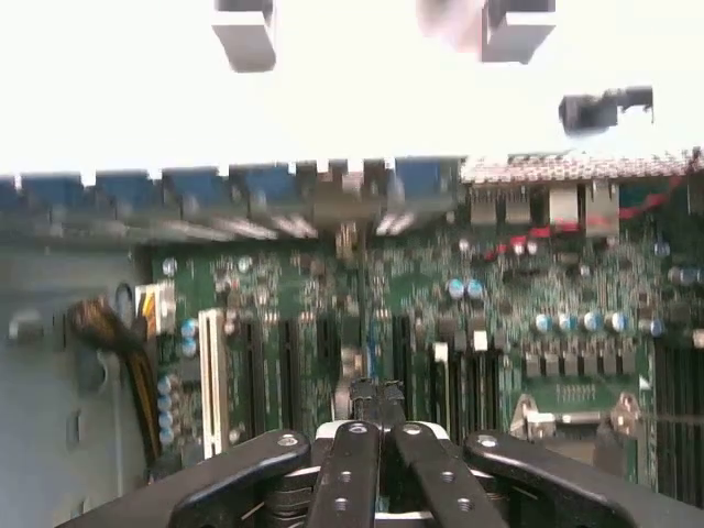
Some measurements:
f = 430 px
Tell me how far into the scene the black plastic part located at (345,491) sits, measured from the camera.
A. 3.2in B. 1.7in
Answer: A
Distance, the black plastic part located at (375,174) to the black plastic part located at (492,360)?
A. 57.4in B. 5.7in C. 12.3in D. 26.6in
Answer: B
